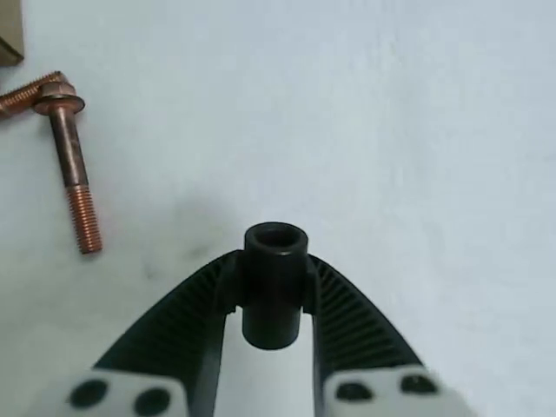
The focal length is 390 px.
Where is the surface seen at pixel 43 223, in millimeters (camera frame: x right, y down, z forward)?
(-109, 7, 177)

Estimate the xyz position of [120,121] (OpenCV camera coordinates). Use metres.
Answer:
(-0.077, -0.041, 0.183)

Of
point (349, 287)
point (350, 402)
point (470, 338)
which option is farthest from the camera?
point (470, 338)

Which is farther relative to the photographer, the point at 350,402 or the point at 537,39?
the point at 537,39

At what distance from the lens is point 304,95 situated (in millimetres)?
183

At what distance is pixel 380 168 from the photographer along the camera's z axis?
0.178 metres

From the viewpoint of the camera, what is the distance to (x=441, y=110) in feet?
0.596

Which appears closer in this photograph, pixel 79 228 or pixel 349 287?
pixel 349 287

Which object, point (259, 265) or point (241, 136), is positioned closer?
point (259, 265)

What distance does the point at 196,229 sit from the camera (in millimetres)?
175

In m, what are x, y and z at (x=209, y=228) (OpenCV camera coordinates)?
(-0.034, 0.009, 0.175)

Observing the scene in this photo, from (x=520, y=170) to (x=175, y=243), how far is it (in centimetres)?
15.8

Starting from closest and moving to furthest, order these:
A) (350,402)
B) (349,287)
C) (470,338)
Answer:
1. (350,402)
2. (349,287)
3. (470,338)

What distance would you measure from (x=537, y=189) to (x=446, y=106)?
55 mm

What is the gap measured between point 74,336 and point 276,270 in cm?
11.0

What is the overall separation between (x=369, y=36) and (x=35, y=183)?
0.170 m

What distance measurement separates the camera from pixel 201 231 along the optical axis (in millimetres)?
175

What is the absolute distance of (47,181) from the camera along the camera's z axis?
18.0 cm

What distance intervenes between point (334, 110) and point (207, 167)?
65 mm

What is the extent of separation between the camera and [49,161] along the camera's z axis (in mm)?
181

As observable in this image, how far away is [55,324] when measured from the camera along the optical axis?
6.75 inches

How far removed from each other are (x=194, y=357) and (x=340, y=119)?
12.9cm

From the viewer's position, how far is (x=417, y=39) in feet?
0.612
